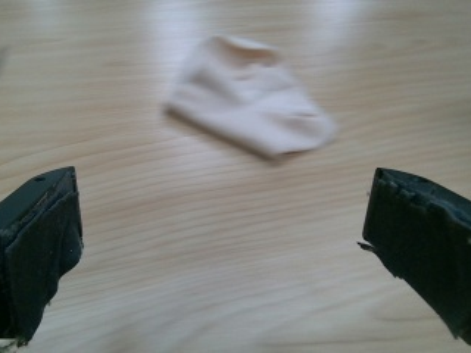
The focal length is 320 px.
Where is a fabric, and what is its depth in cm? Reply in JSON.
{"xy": [239, 96], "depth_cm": 21.1}
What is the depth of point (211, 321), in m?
0.13
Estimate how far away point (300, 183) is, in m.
0.18
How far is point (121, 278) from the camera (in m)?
0.14
